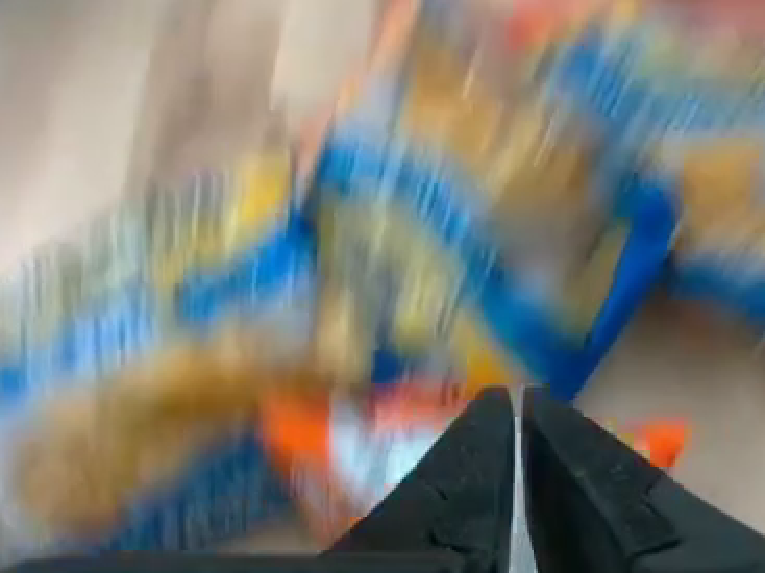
I need the approach-axis distance from the fingertips to the blue-and-yellow packet at pixel 96,374.
about 2.3 inches
How far is the blue-and-yellow packet at pixel 96,374 laterally from where the fingertips are?
left 4.1 inches
